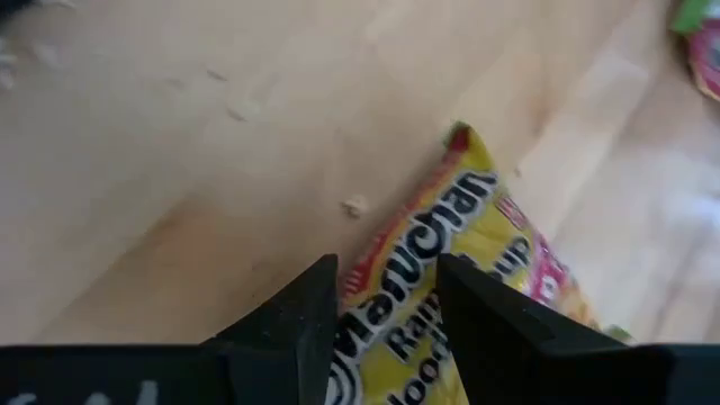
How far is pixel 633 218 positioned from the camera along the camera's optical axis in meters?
0.220

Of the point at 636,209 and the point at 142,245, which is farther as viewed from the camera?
the point at 636,209

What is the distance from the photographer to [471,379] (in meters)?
0.083

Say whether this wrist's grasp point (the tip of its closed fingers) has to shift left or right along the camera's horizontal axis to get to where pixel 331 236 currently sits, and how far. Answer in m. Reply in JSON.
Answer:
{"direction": "left", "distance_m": 0.020}

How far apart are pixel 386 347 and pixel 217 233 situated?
0.197 ft

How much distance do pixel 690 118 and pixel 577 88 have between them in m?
0.125

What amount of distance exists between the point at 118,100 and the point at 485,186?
0.376 feet

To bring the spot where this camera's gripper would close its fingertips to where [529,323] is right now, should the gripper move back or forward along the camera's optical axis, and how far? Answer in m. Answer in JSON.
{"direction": "back", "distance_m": 0.043}

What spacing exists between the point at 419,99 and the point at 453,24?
35 millimetres

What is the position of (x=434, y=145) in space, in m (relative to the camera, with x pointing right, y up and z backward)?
(0.030, 0.023, -0.145)

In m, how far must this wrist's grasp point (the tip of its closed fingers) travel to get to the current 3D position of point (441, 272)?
0.015

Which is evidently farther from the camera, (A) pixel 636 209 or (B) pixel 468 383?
(A) pixel 636 209

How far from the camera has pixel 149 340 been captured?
0.103 m

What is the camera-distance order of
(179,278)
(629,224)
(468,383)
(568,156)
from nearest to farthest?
(468,383) → (179,278) → (568,156) → (629,224)

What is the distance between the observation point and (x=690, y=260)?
25.9 centimetres

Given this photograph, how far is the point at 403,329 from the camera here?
0.359 ft

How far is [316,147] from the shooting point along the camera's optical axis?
122mm

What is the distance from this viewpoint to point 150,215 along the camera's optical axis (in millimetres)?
101

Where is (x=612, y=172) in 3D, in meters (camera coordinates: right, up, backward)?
(0.143, 0.018, -0.205)

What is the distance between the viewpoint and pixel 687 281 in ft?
0.854

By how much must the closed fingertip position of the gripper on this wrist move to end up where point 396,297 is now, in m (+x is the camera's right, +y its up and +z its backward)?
(0.001, -0.009, -0.002)

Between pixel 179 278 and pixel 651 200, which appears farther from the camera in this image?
pixel 651 200

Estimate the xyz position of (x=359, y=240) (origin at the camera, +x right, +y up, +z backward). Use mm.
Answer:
(0, -13, -132)

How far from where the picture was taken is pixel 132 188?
98 millimetres

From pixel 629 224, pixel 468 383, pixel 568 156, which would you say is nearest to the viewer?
pixel 468 383

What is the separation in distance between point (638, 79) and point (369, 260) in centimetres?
20.5
